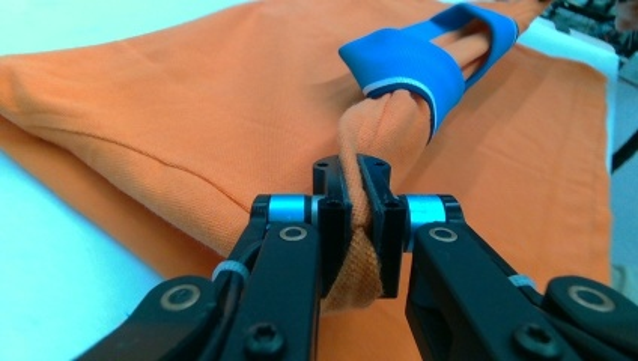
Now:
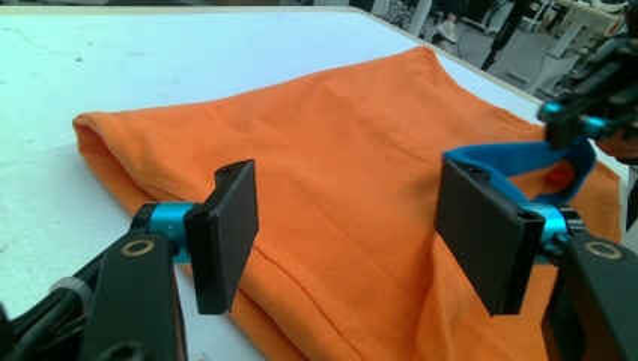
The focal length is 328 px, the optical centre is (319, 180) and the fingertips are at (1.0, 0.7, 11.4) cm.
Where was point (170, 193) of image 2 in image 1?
[56, 128]
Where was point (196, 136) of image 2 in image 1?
[102, 72]
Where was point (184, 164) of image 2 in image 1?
[75, 98]
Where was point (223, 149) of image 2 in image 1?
[131, 80]
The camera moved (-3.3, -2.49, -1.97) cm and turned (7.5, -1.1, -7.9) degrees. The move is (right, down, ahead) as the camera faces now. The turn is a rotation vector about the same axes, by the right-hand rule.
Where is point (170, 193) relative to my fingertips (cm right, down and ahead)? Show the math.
Same point in image 1: (56, 128)
Lens distortion: small
Without the rotation = (56, 128) rotated by (-7.5, 1.1, 7.9) degrees = (77, 138)
Disparity in x = 77 − 170 = -93 px
Pixels from centre = 77 − 319 = -242 px
Depth = (focal length × move right − pixels from centre × move ahead) / disparity = (328 × (-3.3) − (-242) × (-1.97)) / (-93) = (-1082.4 − 476.74) / (-93) = -1559.14 / (-93) = 16.8 cm
Right of the camera = (x − centre x) × depth / focal length = (170 − 319) × 16.8 / 328 = -7.6 cm
Down from the camera = (y − centre y) × depth / focal length = (193 − 180) × 16.8 / 328 = 0.7 cm
From the fingertips = (right, down, depth) − fingertips = (-7.6, 0.7, 16.8) − (1.0, 0.7, 11.4) = (-8.6, 0.0, 5.4) cm
Is that point where the fingertips would close? no
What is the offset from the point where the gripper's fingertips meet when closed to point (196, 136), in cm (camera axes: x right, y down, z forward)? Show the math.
Same point in image 1: (102, 72)
Lens distortion: small
Without the rotation = (102, 72) rotated by (-7.5, 1.1, 7.9) degrees = (132, 92)
Disparity in x = 132 − 196 = -64 px
Pixels from centre = 132 − 319 = -187 px
Depth = (focal length × move right − pixels from centre × move ahead) / disparity = (328 × (-3.3) − (-187) × (-1.97)) / (-64) = (-1082.4 − 368.39) / (-64) = -1450.79 / (-64) = 22.7 cm
Right of the camera = (x − centre x) × depth / focal length = (196 − 319) × 22.7 / 328 = -8.5 cm
Down from the camera = (y − centre y) × depth / focal length = (136 − 180) × 22.7 / 328 = -3.0 cm
From the fingertips = (right, down, depth) − fingertips = (-8.5, -3.0, 22.7) − (1.0, 0.7, 11.4) = (-9.5, -3.7, 11.3) cm
Is that point where the fingertips would close? no
